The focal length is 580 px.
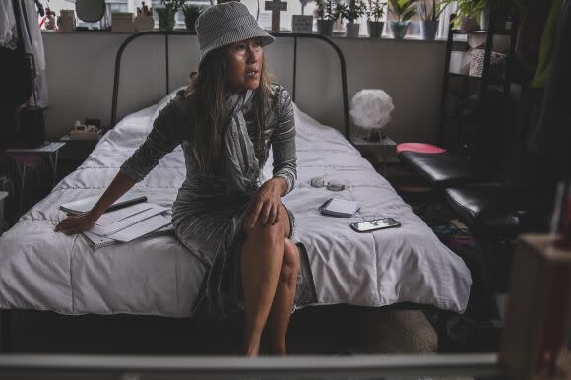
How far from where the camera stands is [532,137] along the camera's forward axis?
2.75 meters

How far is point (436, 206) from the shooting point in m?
3.81

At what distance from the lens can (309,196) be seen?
238 cm

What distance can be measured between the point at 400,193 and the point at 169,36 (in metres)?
1.92

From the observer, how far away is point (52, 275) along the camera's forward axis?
181cm

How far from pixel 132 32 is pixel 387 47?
1775 mm

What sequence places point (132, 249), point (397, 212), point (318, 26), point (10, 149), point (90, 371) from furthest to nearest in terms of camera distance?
point (318, 26)
point (10, 149)
point (397, 212)
point (132, 249)
point (90, 371)

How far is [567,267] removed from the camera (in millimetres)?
598

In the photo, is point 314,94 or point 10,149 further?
point 314,94

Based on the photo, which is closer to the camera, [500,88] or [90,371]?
[90,371]

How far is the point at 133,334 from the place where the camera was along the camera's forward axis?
2.13 metres

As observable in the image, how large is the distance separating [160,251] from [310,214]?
1.96 feet

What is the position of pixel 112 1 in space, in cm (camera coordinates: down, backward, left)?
(-137, -420, 126)

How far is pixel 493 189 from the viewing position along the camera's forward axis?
2.50 metres

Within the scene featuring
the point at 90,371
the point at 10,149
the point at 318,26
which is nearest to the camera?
the point at 90,371

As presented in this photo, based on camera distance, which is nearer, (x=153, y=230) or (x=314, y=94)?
(x=153, y=230)

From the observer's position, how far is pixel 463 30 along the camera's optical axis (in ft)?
12.2

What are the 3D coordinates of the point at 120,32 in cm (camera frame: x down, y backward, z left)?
(-106, -391, 111)

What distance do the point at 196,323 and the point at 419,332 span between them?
33.3 inches

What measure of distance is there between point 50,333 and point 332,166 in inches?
58.4

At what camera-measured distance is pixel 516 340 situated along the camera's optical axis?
652 millimetres

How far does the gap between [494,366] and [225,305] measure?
48.2 inches

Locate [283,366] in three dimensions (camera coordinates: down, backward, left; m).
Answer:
(0.20, -0.65, 0.00)
